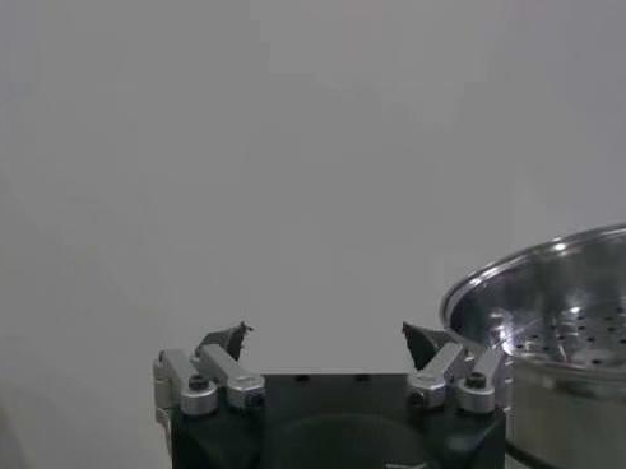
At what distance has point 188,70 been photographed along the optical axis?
0.531m

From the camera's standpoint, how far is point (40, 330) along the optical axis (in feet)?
1.922

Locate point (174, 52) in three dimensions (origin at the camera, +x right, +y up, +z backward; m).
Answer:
(-0.177, 0.230, -0.527)

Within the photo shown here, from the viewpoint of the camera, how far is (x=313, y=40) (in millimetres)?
527

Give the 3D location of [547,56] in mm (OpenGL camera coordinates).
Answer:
(296, 224, -534)

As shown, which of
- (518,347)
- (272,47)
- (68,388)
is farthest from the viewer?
(68,388)

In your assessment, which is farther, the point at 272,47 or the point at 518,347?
the point at 272,47

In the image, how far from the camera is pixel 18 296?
1.895 feet

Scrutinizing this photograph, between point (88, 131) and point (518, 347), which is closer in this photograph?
point (518, 347)

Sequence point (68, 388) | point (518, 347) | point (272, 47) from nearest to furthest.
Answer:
point (518, 347), point (272, 47), point (68, 388)

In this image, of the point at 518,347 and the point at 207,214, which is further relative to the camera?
the point at 207,214

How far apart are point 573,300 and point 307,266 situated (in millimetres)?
307

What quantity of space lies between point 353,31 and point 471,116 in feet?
0.605

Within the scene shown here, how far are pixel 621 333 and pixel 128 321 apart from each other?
57.1cm

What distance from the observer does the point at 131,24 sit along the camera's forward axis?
1.711 feet

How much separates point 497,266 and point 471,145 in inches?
8.36

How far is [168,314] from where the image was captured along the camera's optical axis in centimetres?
58.2

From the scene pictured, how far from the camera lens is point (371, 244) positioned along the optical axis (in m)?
0.568

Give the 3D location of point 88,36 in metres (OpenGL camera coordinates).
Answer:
(-0.286, 0.252, -0.523)

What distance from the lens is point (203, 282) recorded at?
0.574 m

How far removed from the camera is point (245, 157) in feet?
1.795

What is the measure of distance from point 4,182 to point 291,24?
1.429 ft

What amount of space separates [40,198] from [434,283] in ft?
1.799
